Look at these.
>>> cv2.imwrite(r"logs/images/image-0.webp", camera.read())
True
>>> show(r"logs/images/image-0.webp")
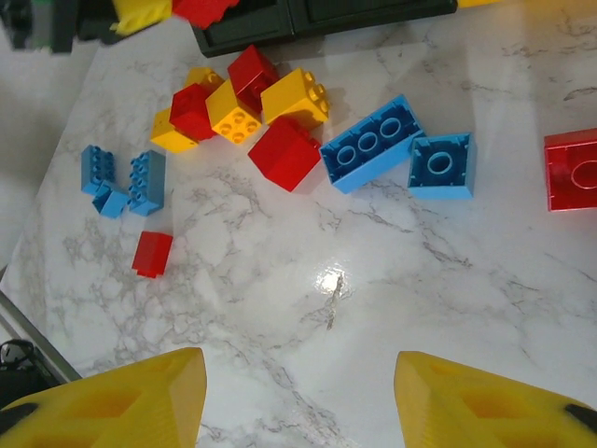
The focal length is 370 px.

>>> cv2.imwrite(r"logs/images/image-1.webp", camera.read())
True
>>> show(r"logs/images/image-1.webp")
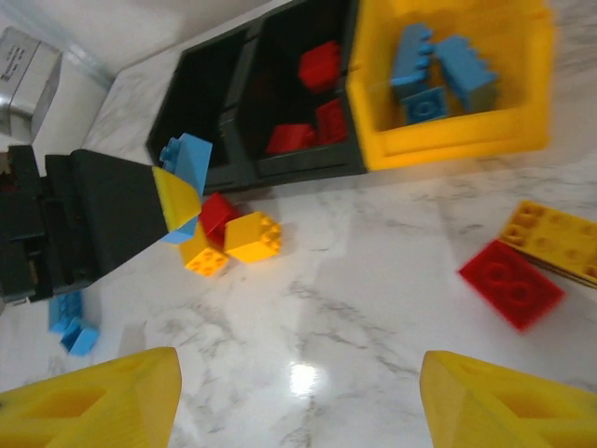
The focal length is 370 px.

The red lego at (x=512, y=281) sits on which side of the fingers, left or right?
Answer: right
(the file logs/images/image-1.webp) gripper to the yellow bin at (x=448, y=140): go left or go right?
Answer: right
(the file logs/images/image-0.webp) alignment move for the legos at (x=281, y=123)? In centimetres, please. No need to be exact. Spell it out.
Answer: two centimetres left, three centimetres up
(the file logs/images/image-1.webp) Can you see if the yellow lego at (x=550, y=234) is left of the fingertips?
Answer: no
